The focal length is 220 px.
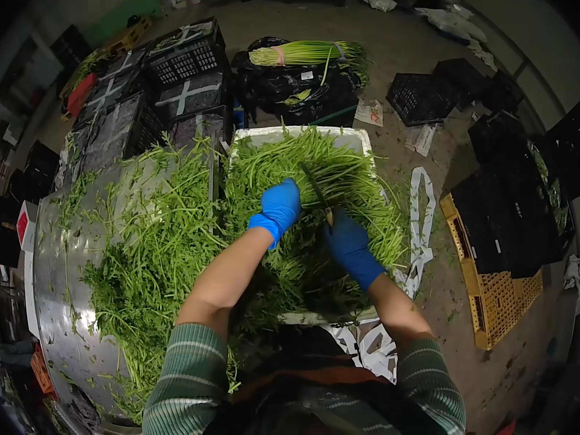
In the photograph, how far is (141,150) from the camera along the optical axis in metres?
0.800

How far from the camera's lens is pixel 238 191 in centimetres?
62.4

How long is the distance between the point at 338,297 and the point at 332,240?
0.257 m

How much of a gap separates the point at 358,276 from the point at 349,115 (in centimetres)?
121.6

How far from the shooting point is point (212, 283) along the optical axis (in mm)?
276

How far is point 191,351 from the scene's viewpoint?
0.195 metres

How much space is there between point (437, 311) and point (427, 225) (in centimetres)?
58.7

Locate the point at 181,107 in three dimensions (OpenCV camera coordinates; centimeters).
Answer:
(-64.7, -66.0, 109.5)

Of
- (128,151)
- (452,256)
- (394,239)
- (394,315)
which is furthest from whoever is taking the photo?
(452,256)

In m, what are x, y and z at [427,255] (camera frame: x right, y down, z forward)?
(0.880, 0.238, 1.215)

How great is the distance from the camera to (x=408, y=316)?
0.303 metres

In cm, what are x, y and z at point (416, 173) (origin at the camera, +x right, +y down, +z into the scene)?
(90.7, -31.7, 138.4)

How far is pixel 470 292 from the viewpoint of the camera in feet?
3.685

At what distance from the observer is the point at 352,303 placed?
0.557m

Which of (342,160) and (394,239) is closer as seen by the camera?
(342,160)

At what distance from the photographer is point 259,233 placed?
0.348m

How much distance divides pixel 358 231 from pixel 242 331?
0.394 meters

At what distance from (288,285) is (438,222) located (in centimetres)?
127.2

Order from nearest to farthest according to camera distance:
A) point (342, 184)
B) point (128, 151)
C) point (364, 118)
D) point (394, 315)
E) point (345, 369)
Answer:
1. point (345, 369)
2. point (394, 315)
3. point (342, 184)
4. point (128, 151)
5. point (364, 118)

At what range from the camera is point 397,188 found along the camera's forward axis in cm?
136.1

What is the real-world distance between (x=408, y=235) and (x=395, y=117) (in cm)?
95.7

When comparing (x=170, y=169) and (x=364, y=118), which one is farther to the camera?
(x=364, y=118)

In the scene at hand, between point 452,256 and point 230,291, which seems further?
point 452,256
